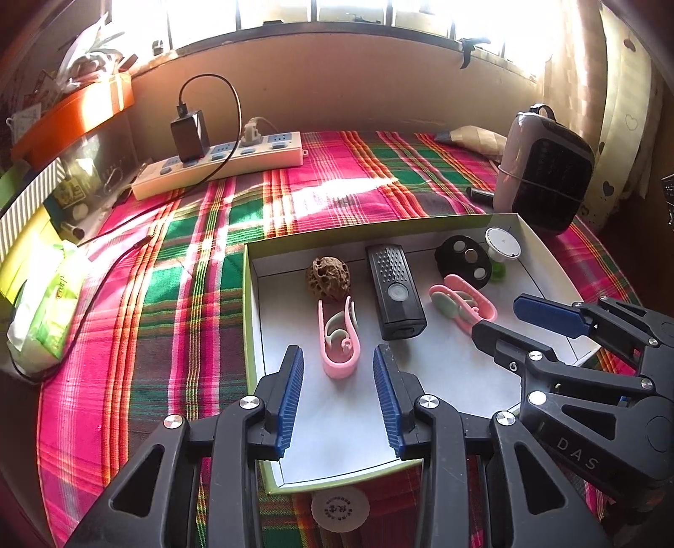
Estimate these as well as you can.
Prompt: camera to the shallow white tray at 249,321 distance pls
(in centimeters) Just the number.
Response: 13.3

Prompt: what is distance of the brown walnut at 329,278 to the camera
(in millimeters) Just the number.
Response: 159

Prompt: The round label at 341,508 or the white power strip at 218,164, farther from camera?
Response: white power strip

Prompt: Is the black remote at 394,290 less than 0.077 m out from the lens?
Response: nope

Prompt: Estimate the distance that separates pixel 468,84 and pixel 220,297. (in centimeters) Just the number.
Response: 60.6

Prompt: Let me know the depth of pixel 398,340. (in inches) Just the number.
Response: 6.3

